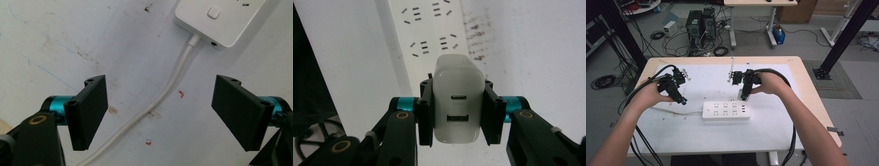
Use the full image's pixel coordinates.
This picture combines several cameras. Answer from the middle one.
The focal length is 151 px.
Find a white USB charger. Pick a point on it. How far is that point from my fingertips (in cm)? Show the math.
Where the fingertips would meet: at (451, 94), depth ≈ 11.2 cm
White USB charger: at (457, 100), depth ≈ 9.3 cm
Ahead = object depth − fingertip depth = 9.3 − 11.2 = -1.9 cm
Right of the fingertips ≈ 0.3 cm
Down from the fingertips ≈ 0.2 cm
Straight-line distance = √(ahead² + right² + down²) = √((-1.9)² + 0.3² + 0.2²) = 1.9 cm
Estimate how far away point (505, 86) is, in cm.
23.8
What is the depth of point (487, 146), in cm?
25.8
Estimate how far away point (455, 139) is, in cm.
10.4
